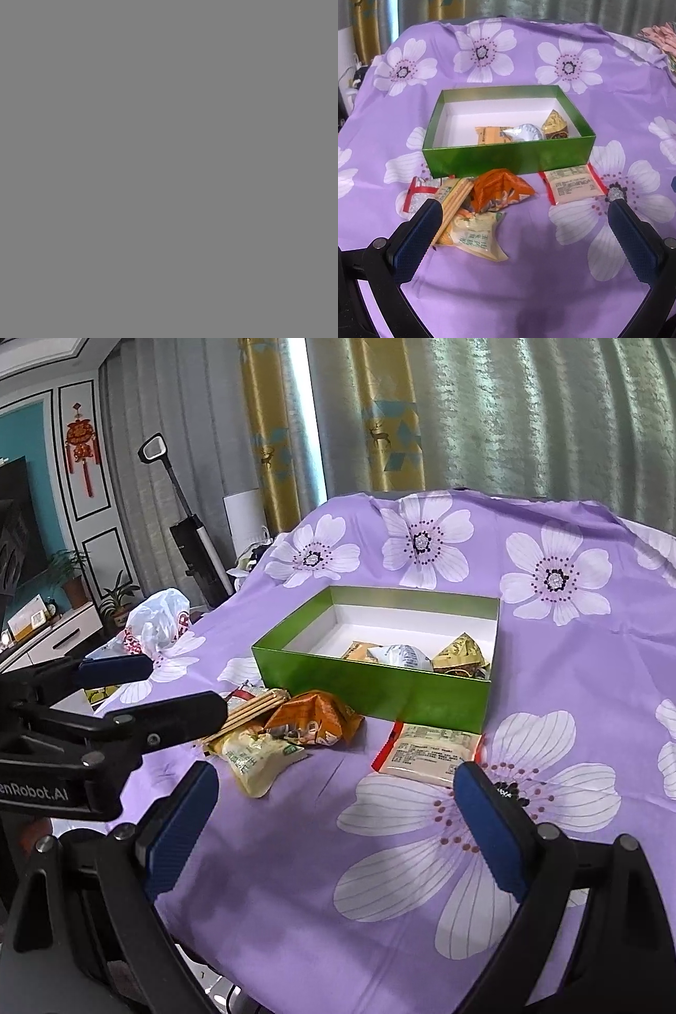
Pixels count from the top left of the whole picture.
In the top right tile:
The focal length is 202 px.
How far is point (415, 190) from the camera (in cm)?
26.5
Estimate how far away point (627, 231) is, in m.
0.080
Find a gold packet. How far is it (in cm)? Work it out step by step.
Pixel: (556, 126)
Edge pixels: (543, 124), (567, 124)
Size in the image = 567 − 543 = 24 px
Real size ≈ 4.6 cm
Depth = focal length × real size / size in the image = 202 × 4.6 / 24 = 38.7 cm
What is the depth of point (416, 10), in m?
0.804
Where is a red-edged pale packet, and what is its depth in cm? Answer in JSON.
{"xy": [575, 185], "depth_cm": 29.7}
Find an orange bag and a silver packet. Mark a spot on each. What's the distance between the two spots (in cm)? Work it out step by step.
Orange bag: at (502, 189), depth ≈ 25.8 cm
Silver packet: at (526, 133), depth ≈ 33.8 cm
Offset in the image plane ≈ 8.4 cm
Depth offset = 33.8 − 25.8 = 8.0 cm
Distance = √(offset in the image plane² + depth offset²) = √(8.4² + 8.0²) = 11.6 cm
